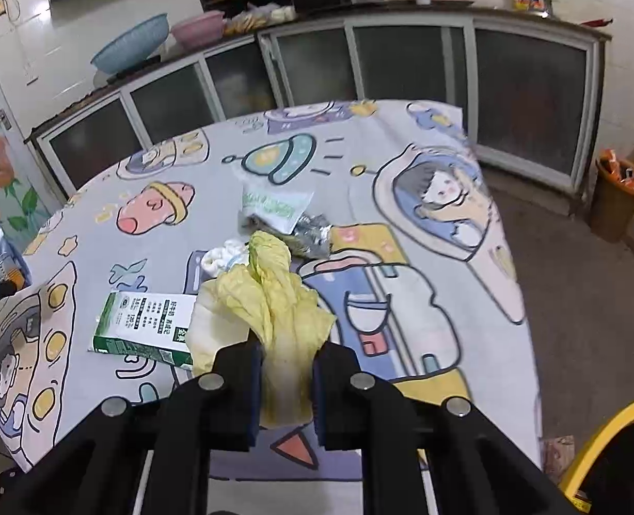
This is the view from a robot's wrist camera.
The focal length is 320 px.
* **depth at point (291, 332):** 10.1 centimeters.
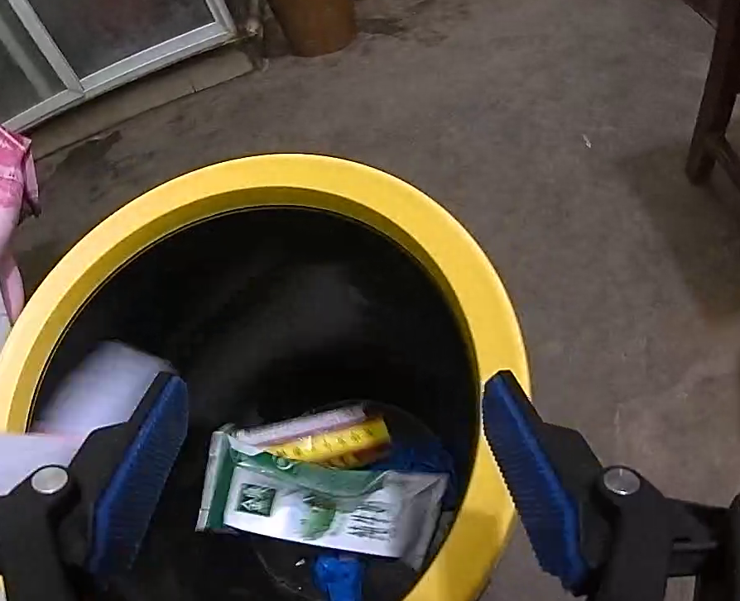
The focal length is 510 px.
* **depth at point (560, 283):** 71.6 centimeters.
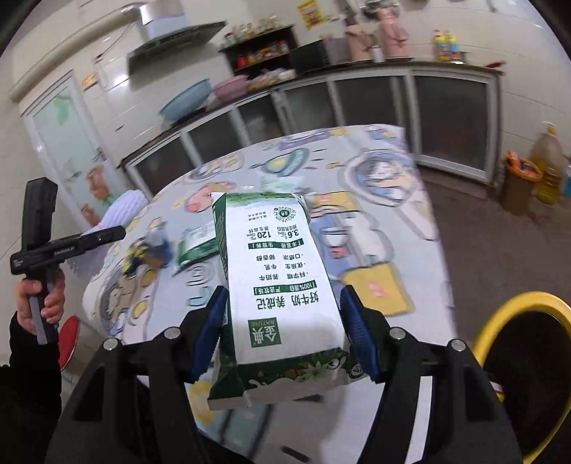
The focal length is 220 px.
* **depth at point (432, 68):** 69.2 centimeters.
